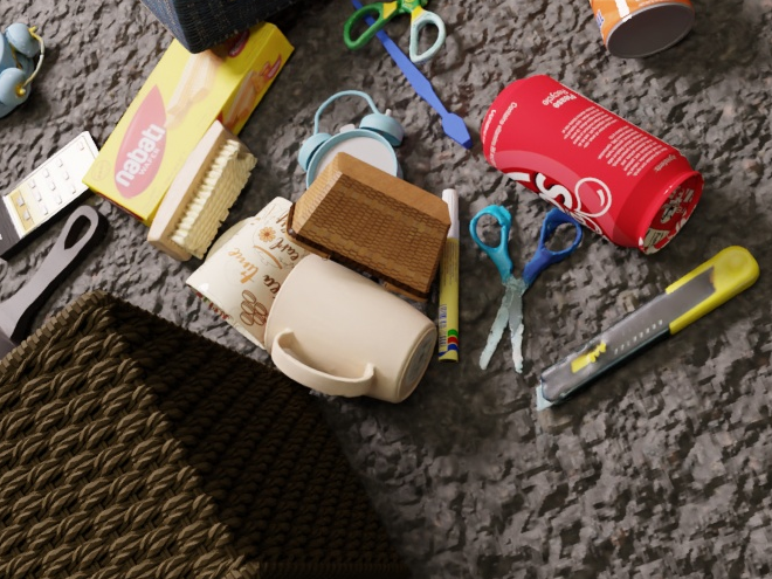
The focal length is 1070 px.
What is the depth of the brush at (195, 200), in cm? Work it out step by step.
Edges: (236, 136), (168, 254)
True span across the view: about 11.3 cm
Span in pixels = sqrt((236 - 168)^2 + (254 - 136)^2) = 136 px
Distance = focal length * true span / span in pixels = 1070 * 11.3 / 136 = 88.9 cm
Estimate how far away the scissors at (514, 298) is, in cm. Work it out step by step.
Edges: (486, 206), (486, 368)
True span across the view: about 11.5 cm
Span in pixels = 368 - 206 = 162 px
Distance = focal length * true span / span in pixels = 1070 * 11.5 / 162 = 76.0 cm
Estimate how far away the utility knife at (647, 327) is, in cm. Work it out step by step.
Edges: (535, 400), (754, 256)
True span across the view: about 17.4 cm
Span in pixels = sqrt((754 - 535)^2 + (400 - 256)^2) = 262 px
Distance = focal length * true span / span in pixels = 1070 * 17.4 / 262 = 71.1 cm
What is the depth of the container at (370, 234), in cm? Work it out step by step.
Edges: (296, 201), (438, 267)
True span across the view: about 11.2 cm
Span in pixels = sqrt((438 - 296)^2 + (267 - 201)^2) = 157 px
Distance = focal length * true span / span in pixels = 1070 * 11.2 / 157 = 76.3 cm
